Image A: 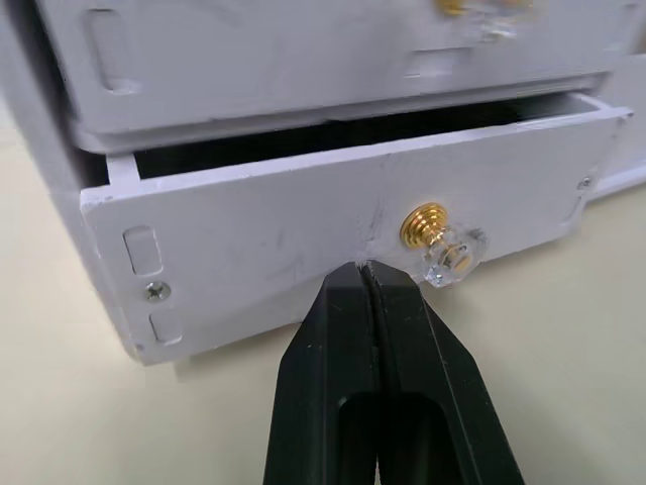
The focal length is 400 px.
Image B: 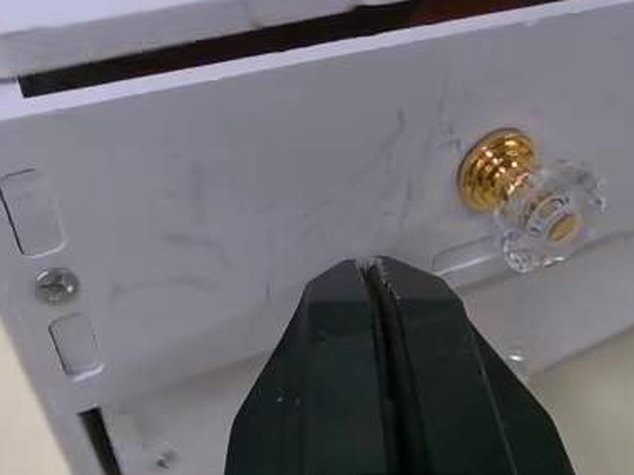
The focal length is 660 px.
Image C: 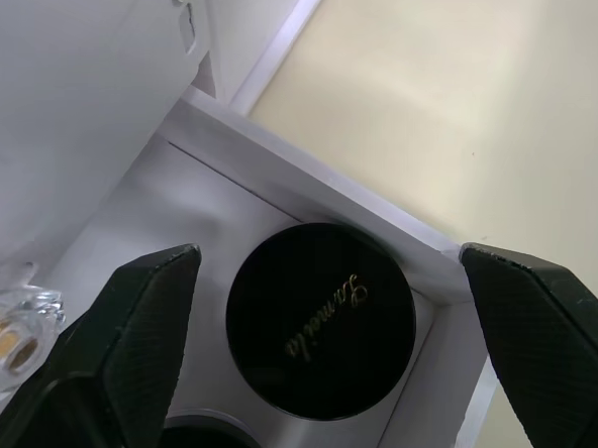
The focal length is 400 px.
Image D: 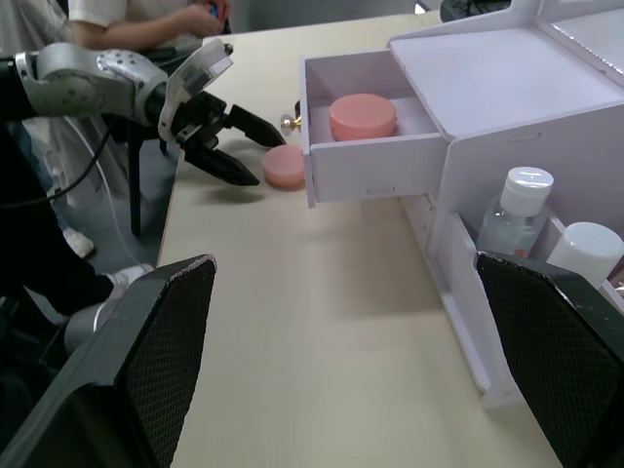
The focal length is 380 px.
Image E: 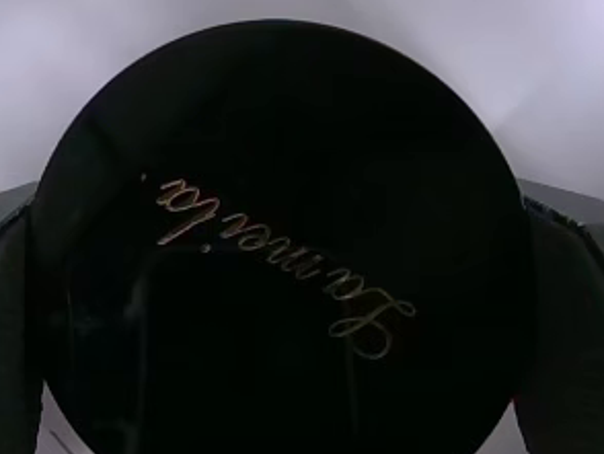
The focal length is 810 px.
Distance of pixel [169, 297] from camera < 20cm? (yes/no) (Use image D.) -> Yes
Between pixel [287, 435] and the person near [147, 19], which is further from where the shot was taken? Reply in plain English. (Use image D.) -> the person near [147, 19]
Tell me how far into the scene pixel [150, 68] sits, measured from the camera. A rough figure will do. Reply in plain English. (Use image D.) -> The depth is 40cm.
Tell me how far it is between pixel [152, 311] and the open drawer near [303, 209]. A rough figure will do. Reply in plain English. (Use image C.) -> 7cm or so.
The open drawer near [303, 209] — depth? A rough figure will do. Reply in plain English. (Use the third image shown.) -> 13cm from the camera.
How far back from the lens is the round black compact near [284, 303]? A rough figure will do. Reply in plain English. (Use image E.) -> Estimated at 8cm.
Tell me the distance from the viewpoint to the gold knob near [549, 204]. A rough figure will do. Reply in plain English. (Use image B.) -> Somewhere near 11cm.
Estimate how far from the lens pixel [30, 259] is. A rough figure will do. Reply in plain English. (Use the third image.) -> Depth: 7cm.
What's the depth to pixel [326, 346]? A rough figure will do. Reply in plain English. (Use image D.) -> Estimated at 27cm.
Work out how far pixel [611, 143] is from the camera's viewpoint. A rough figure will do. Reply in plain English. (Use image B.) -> The depth is 11cm.
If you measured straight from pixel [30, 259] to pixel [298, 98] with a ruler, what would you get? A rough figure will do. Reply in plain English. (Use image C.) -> roughly 13cm
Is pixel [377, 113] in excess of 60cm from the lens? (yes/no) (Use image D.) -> No
